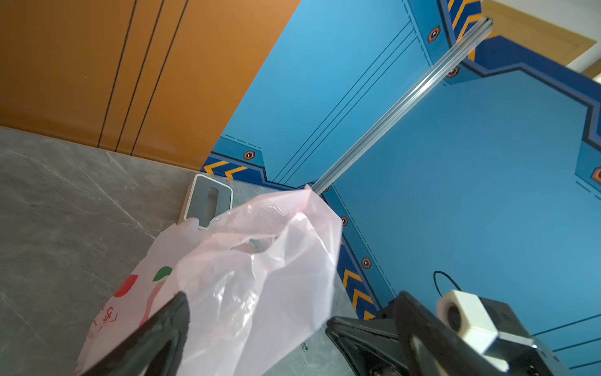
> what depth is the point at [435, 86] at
approx. 83.3 centimeters
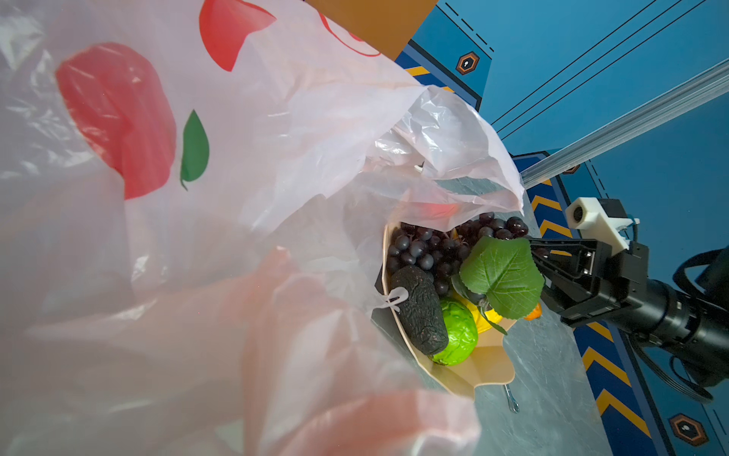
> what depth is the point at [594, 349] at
approx. 61.9 centimeters
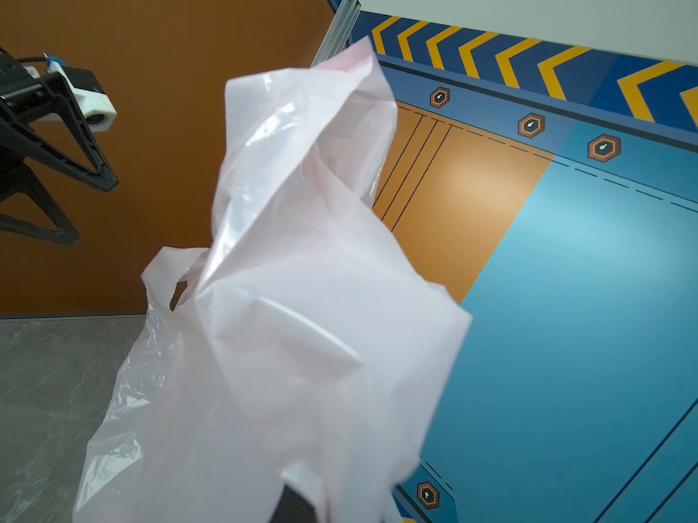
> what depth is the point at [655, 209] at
approx. 50.8 centimeters
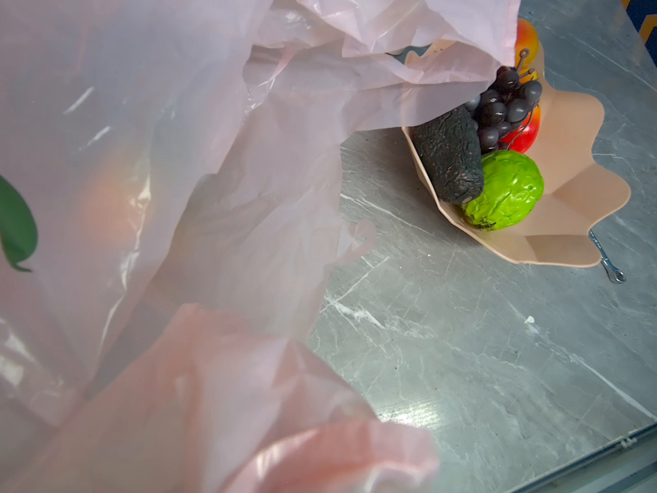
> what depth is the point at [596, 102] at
approx. 32.6 centimeters
